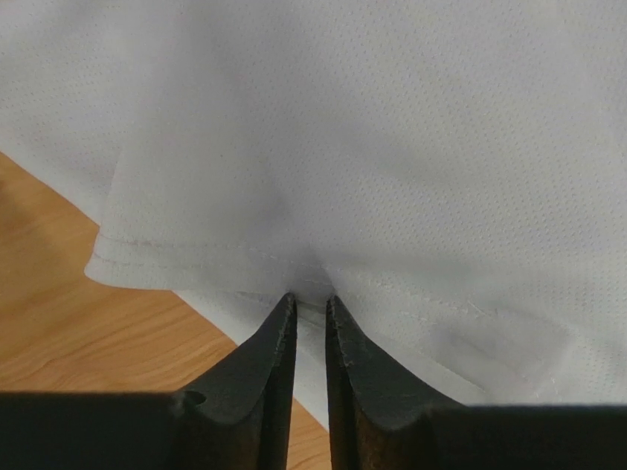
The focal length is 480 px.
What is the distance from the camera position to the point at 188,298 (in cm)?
15.4

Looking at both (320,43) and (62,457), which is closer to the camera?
(62,457)

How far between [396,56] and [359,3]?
15mm

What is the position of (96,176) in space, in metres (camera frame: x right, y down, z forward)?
(-0.064, -0.017, 0.143)

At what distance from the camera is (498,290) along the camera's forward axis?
14.6 cm

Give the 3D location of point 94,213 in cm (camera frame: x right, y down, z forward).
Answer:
(-6.8, -0.7, 14.9)

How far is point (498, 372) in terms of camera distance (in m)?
0.159

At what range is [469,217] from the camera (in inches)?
5.35

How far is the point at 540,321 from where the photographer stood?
0.150m

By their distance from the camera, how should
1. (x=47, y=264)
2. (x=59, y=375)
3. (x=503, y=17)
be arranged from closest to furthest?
1. (x=503, y=17)
2. (x=47, y=264)
3. (x=59, y=375)

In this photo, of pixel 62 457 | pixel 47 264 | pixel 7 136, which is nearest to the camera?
pixel 62 457

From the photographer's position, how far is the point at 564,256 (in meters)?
0.137

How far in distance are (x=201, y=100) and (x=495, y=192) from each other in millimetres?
84

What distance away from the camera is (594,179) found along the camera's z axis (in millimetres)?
128

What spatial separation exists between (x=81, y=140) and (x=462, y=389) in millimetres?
144

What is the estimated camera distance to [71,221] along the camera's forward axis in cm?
15.1

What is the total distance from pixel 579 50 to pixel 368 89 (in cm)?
5.1

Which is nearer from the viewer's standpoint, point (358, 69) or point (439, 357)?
point (358, 69)

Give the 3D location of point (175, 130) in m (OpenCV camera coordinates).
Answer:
(-0.038, -0.029, 0.134)

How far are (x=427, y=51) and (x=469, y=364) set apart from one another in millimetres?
100

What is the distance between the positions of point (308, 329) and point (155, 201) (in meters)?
0.064

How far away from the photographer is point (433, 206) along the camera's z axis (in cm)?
13.6
